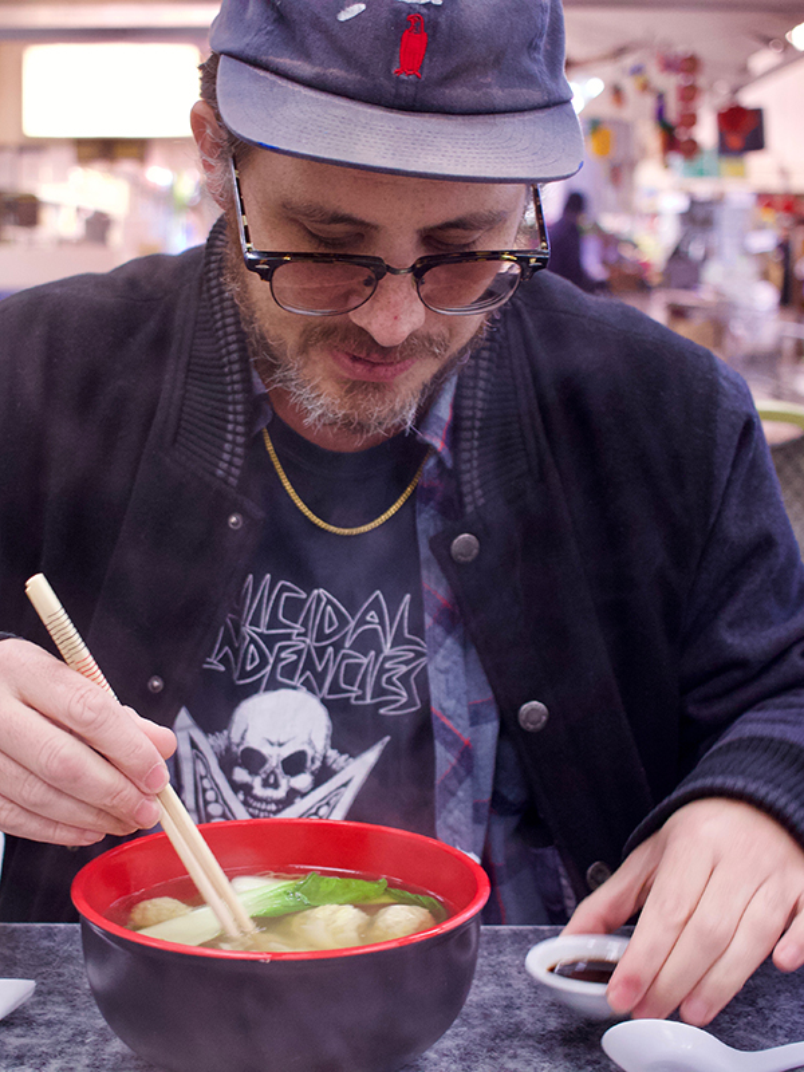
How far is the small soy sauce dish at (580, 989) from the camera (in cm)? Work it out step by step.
Edge pixels: (525, 957), (621, 957)
Actual span ≈ 6.2 cm
Apparent span = 621 − 525 = 96 px
Focal length ≈ 1230 px
Distance = focal length × actual span / apparent span = 1230 × 6.2 / 96 = 79.4 cm
